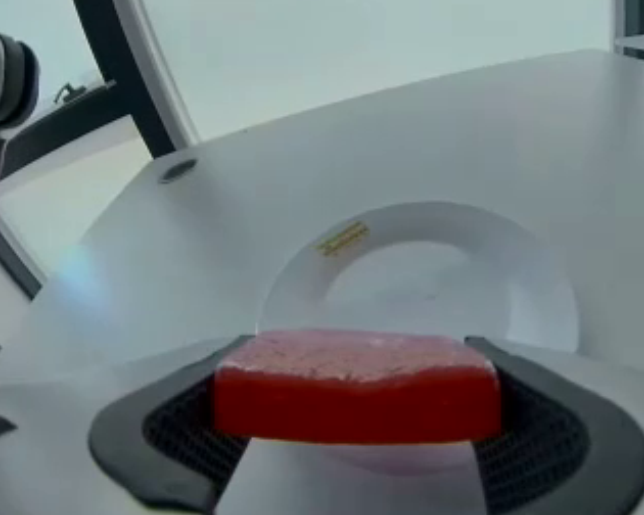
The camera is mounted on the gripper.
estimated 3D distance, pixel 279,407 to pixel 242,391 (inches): 0.4
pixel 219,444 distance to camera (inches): 3.6
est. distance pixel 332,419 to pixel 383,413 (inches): 0.5
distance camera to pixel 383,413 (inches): 3.0
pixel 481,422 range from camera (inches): 2.9
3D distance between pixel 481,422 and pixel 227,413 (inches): 2.6
